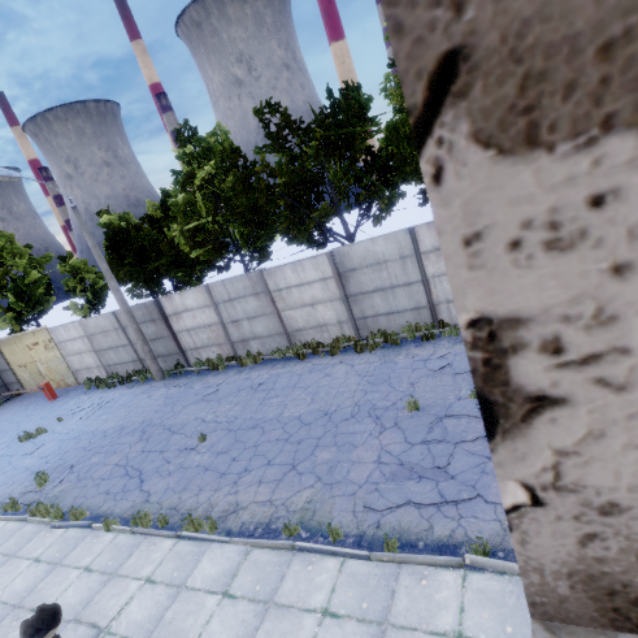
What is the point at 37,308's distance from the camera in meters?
29.6

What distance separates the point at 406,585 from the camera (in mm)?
6215

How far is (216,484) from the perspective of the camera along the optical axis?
10.4 m

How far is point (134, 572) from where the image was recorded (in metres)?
8.38

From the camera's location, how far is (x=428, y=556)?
21.0ft

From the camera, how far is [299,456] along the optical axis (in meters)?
10.3

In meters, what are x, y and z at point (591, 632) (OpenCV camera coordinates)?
(0.54, 0.62, 0.80)

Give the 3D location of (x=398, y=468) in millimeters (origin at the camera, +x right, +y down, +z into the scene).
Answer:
(1656, 3150, 8623)

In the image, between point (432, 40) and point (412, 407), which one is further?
point (412, 407)

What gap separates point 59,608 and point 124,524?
7.43 m

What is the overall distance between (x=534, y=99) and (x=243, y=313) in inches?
695

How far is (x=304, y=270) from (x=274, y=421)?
19.4 feet

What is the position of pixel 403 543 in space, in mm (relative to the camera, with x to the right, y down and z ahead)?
(1426, 3821, 6928)

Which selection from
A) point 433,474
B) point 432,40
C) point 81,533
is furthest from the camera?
point 81,533

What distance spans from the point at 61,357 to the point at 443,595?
81.6 feet

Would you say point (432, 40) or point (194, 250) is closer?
point (432, 40)

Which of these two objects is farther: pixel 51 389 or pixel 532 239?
pixel 51 389

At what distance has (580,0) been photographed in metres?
0.47

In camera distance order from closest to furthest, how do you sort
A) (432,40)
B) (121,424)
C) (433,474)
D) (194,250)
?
(432,40)
(433,474)
(121,424)
(194,250)

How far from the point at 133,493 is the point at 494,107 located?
42.7ft

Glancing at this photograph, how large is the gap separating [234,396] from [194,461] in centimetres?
368

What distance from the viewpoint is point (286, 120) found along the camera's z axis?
15374mm

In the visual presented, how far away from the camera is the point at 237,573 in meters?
7.48
